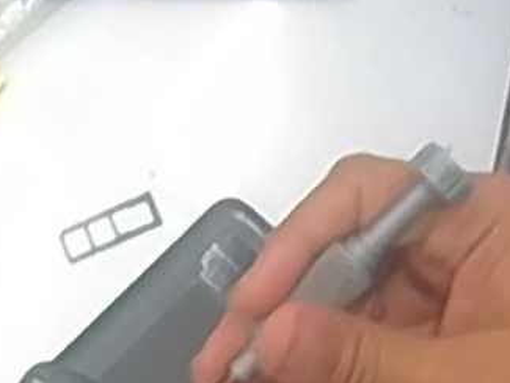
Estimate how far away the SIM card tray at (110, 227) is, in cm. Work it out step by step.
Opposite edges: (62, 249), (157, 207)
Real size ~ 4.0 cm
Size in pixels = sqrt((157 - 62)**2 + (249 - 207)**2) = 104 px
Focal length ~ 1110 px
Distance = focal length * real size / size in pixels = 1110 * 4.0 / 104 = 42.7 cm
